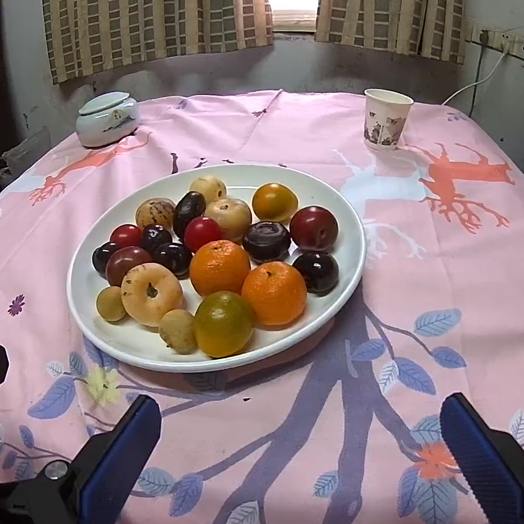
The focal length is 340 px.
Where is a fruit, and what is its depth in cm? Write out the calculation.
Pixel: (208, 256)
Opposite edges: (189, 270), (250, 264)
Span in pixels = sqrt((250 - 189)^2 + (270 - 264)^2) = 61 px
Real span ≈ 4.5 cm
Distance = focal length * real span / span in pixels = 340 * 4.5 / 61 = 25.1 cm
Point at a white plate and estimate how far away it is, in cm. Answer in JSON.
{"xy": [86, 315], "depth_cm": 21.7}
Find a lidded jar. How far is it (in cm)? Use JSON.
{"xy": [107, 118], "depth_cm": 48.4}
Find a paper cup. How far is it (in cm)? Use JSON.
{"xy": [386, 118], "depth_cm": 41.7}
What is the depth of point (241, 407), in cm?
20.7
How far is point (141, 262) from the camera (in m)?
0.24
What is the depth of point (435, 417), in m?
0.20
